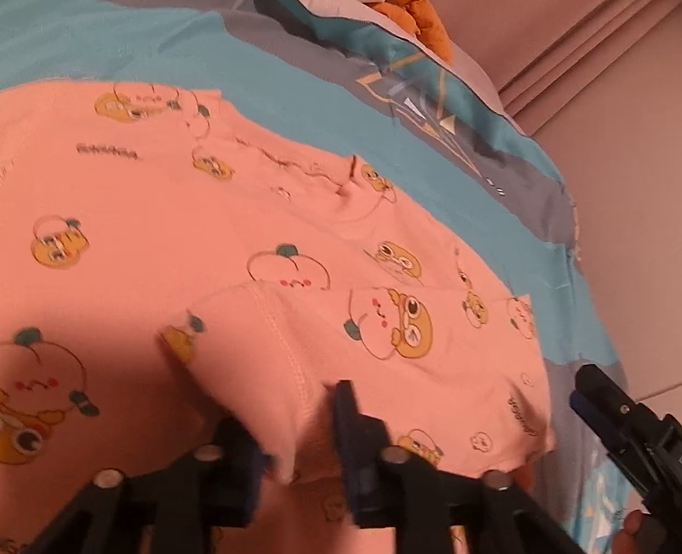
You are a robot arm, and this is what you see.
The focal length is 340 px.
Estimate depth: the pink shirt seen at (141, 253). (in cm) Reply in plain English.
Answer: The depth is 11 cm.
I need to know if pixel (201, 257) is closer than 30 cm to the camera. (Y/N)
Answer: Y
What is the depth value of pixel (504, 367)? (in cm) Reply in plain English.
Answer: The camera is 20 cm from pixel (504, 367).
Which one is farther, camera-wise: pixel (262, 72) or pixel (474, 505)? Reply in plain English.
Answer: Farther: pixel (262, 72)
What's the camera's distance to pixel (514, 443)? (in cm) Reply in plain English.
Answer: Pixel (514, 443) sits about 17 cm away.
Pixel (504, 256) and pixel (158, 134): which one is nearer to the camera? Reply in plain English.
Answer: It's pixel (158, 134).
